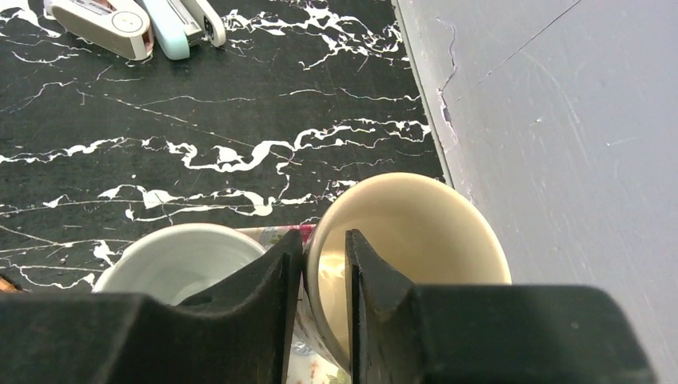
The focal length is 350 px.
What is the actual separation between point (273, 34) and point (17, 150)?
0.220m

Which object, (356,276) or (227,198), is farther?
(227,198)

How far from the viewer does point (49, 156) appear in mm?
240

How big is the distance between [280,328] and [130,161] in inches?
8.48

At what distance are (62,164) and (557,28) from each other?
0.365m

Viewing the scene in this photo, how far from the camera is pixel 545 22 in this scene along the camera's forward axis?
0.835 ft

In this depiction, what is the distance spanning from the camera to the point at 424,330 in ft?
0.118

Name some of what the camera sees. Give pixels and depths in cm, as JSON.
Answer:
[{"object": "cream cup", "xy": [416, 224], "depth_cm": 18.1}, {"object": "grey back wall", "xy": [560, 120], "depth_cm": 25.1}, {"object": "white cup", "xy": [180, 264], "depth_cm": 16.7}]

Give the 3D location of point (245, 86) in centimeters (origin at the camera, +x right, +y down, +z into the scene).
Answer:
(-8.3, -9.5, 30.3)

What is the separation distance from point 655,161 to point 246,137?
0.279 meters

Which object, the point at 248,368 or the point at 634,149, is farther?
the point at 634,149

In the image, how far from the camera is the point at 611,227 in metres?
0.227

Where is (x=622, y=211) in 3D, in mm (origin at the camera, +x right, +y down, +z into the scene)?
(182, 10, 220)

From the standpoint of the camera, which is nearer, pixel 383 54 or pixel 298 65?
pixel 298 65

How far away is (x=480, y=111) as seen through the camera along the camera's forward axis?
1.049 ft

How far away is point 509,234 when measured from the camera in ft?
0.982

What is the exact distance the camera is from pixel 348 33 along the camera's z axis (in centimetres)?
35.9

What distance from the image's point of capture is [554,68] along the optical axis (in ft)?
0.827
